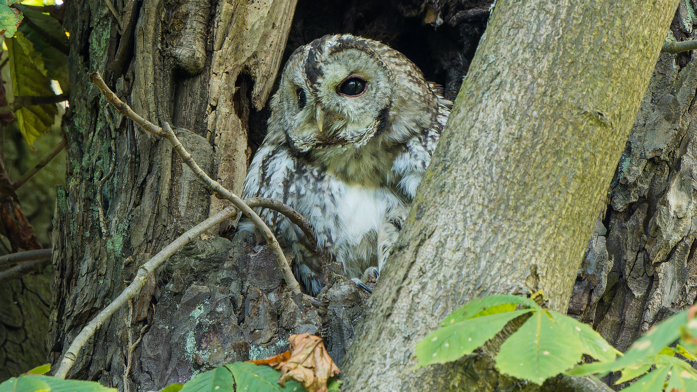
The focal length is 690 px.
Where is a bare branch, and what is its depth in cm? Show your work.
Pixel: (204, 178)
Edge pixels: (95, 72), (298, 285)
Size in pixels = √((298 − 95)² + (285 − 72)²) = 294 px
Real size ≈ 26.8 cm
Depth = focal length × real size ÷ size in pixels = 690 × 26.8 ÷ 294 = 62.9 cm
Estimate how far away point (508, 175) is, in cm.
52.8
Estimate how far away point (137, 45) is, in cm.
84.1
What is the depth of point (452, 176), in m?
0.540
